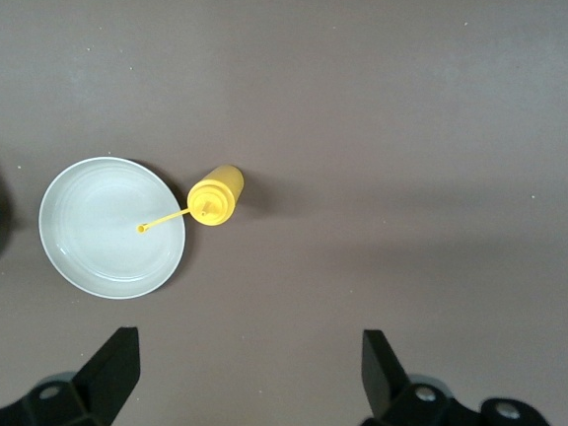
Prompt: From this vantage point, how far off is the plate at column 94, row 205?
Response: 52.2 cm

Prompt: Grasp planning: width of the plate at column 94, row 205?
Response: 19.4 cm

